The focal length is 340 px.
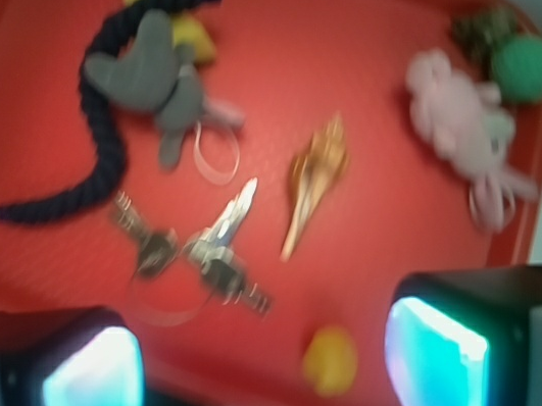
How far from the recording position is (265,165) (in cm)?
20.9

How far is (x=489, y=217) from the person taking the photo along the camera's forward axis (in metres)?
0.195

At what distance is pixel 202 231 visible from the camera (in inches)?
8.06

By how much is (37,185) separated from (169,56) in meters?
0.122

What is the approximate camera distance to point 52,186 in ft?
0.679

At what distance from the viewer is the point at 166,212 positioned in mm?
205

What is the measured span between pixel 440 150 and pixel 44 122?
9.65 inches

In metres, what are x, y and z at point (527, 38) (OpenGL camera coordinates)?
(0.150, 0.097, -0.185)

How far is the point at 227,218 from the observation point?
8.07 inches

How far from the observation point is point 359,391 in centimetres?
19.7

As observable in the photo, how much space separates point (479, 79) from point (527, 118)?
0.039 m

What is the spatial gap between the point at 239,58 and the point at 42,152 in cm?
14.1

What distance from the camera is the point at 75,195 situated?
0.197 m

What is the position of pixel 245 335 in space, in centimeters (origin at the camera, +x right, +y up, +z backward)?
(-1.5, -7.9, -19.9)

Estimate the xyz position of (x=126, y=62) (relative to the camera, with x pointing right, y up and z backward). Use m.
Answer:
(-0.075, 0.073, -0.170)

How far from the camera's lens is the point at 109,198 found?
0.673ft

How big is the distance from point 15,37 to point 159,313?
214 mm

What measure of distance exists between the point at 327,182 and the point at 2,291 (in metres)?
0.212
